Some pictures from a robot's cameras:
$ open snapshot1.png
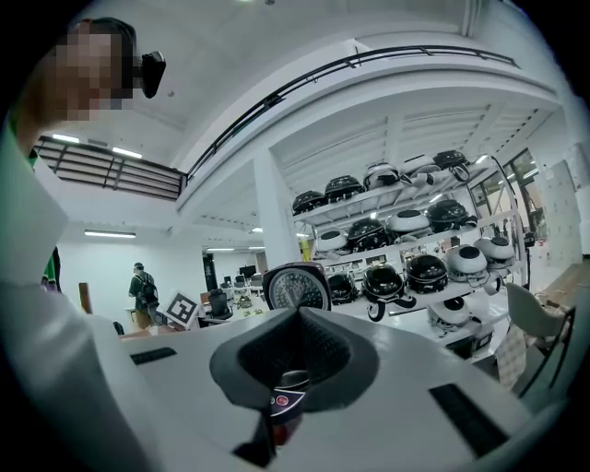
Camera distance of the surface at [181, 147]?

294 centimeters.

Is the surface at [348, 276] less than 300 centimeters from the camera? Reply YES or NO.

YES.

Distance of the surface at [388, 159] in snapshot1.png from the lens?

195 centimeters.

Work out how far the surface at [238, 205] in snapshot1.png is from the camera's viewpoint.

289 centimeters.

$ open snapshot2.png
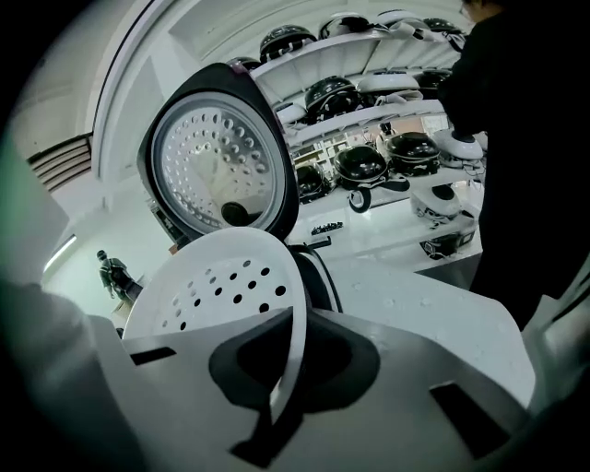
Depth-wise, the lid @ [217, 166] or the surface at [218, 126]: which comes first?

The surface at [218, 126].

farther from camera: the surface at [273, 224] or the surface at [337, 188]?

The surface at [337, 188].

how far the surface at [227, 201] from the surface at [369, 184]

78 centimeters.

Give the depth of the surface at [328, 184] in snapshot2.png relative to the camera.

100 centimeters.

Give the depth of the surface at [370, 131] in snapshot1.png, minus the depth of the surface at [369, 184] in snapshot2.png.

75 centimeters.

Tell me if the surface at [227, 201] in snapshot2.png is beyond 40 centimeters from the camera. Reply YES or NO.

NO.

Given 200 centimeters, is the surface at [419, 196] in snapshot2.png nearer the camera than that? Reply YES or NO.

YES.

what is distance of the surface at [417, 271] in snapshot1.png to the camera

91 centimeters.

